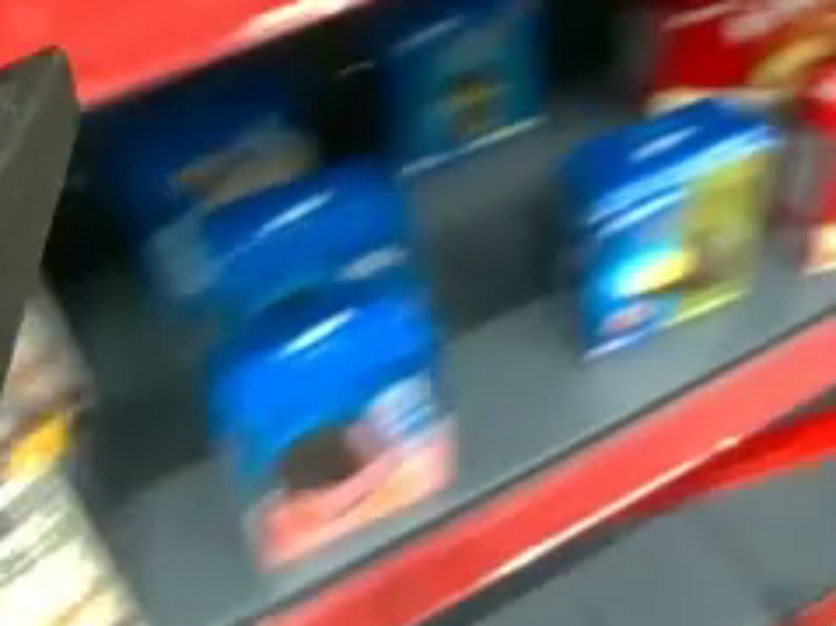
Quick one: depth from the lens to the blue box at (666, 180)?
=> It's about 56.8 centimetres away.
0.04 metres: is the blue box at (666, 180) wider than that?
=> Yes
